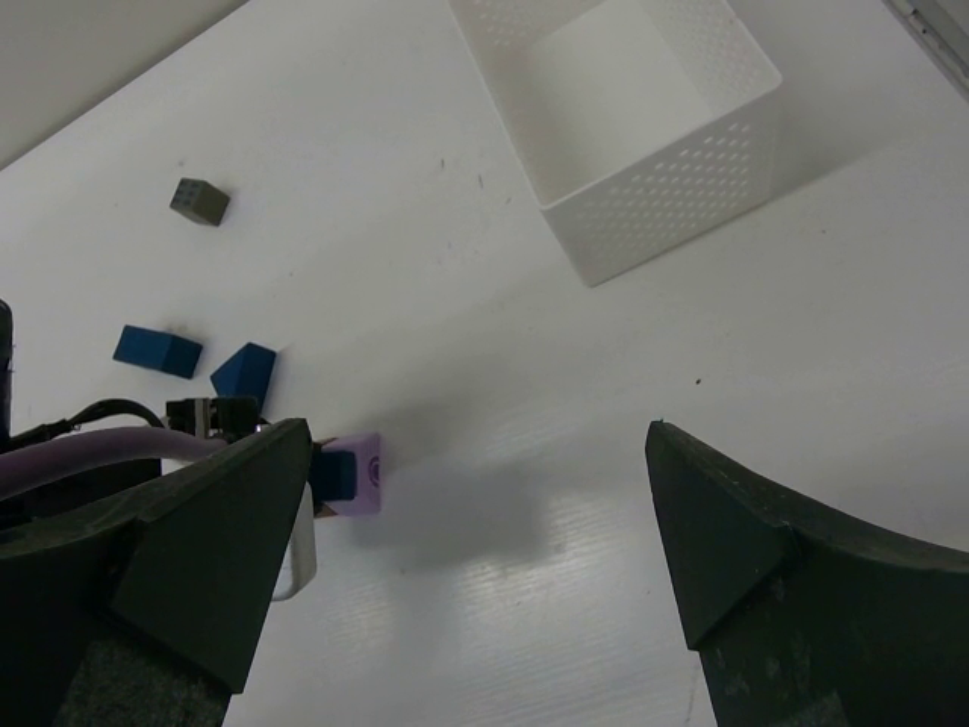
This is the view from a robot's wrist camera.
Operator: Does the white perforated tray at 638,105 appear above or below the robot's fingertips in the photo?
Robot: above
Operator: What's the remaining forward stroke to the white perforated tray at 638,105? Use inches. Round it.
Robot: 12 in
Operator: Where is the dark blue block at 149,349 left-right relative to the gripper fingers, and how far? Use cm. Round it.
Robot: 26 cm left
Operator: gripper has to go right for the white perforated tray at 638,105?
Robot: yes
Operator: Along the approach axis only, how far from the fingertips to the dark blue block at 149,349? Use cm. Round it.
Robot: 21 cm
